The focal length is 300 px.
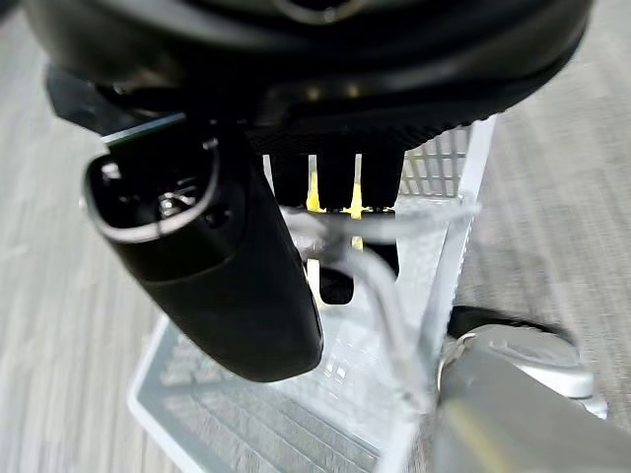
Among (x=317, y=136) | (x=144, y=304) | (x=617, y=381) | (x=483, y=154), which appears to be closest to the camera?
(x=317, y=136)

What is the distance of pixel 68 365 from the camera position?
3.172 feet

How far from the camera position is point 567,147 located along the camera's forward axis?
0.587 metres

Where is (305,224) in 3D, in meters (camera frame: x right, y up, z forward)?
(-0.003, 0.008, 0.103)

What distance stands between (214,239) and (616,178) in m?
0.762

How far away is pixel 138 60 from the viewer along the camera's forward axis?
46 mm

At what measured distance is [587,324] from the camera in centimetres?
50.2

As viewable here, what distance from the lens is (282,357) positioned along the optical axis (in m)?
0.086

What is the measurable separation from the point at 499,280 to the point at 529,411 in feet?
1.436

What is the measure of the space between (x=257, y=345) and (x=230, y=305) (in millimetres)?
18

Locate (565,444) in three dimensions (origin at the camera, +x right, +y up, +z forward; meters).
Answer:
(0.139, -0.110, 0.163)

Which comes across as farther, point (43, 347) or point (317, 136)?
point (43, 347)

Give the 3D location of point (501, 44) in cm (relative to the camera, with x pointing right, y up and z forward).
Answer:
(2.9, 3.2, 4.7)

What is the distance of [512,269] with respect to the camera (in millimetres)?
563

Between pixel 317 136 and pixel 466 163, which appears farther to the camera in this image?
pixel 466 163

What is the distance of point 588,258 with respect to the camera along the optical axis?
0.527 metres

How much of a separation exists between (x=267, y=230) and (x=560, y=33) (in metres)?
0.061

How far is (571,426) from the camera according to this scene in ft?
0.553

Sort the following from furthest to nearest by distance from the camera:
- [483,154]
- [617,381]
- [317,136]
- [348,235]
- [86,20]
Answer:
[617,381] > [483,154] > [348,235] > [317,136] > [86,20]

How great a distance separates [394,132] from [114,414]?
1.094 metres

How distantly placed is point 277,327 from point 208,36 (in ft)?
0.205

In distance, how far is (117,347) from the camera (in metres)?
0.906

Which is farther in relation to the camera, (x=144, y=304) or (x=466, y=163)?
(x=144, y=304)
